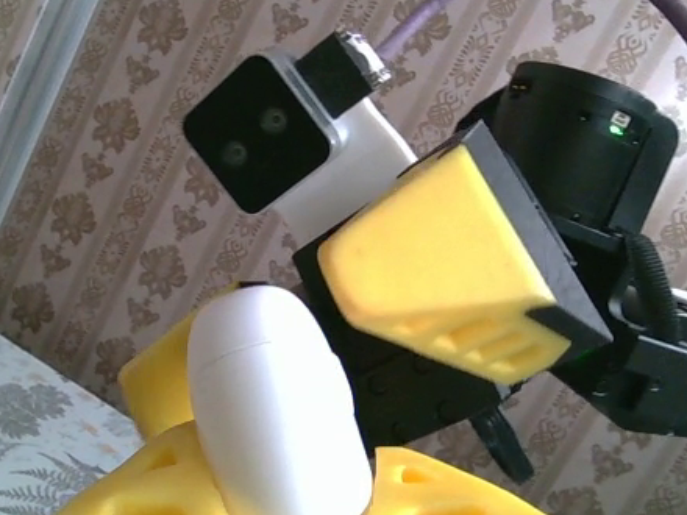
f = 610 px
The range from the camera to the spot at x=33, y=483 is 0.524 meters.
The range from the camera to the spot at x=81, y=278 is 0.770 meters.
The range from the camera to the spot at x=409, y=5 is 0.695 meters.
